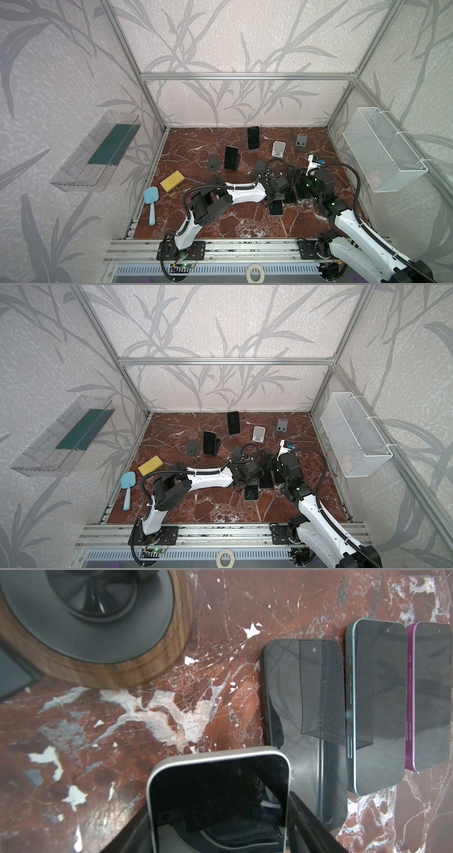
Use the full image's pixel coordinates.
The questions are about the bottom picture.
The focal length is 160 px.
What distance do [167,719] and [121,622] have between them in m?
0.054

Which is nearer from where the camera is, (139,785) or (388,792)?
(139,785)

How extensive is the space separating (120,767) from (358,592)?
23.4cm

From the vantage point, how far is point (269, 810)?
0.256 feet

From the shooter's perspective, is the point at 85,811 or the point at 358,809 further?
the point at 358,809

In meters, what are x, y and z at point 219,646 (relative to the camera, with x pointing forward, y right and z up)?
(0.108, -0.004, 0.041)

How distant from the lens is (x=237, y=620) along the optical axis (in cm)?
11.1

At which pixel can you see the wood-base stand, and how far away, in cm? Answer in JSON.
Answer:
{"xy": [102, 651], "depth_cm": 8.0}

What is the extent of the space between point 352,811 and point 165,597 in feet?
0.732

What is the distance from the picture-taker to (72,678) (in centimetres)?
7.9

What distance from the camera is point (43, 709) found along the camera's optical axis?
0.081 m

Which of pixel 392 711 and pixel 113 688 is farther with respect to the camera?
pixel 392 711

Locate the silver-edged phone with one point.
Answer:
(218, 785)

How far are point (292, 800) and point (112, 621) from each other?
120mm

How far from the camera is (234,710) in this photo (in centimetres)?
11.2

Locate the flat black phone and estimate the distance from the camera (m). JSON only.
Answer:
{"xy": [306, 717], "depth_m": 0.122}

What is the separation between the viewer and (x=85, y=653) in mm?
78

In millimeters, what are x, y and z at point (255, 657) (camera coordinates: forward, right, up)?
(116, 21, 37)

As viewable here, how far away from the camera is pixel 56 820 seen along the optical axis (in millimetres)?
83

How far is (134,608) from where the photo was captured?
8.2 centimetres
